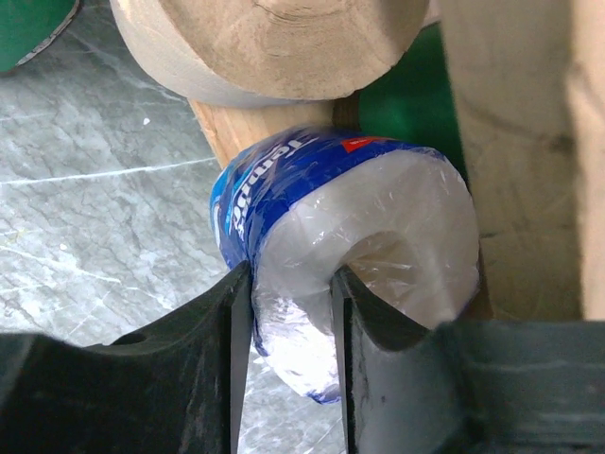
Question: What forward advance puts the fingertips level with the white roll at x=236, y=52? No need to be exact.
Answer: 33 mm.

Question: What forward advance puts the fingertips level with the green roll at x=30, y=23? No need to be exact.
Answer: 105 mm.

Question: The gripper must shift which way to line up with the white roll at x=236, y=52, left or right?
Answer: Left.

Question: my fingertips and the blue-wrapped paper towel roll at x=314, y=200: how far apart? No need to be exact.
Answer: 36 mm.

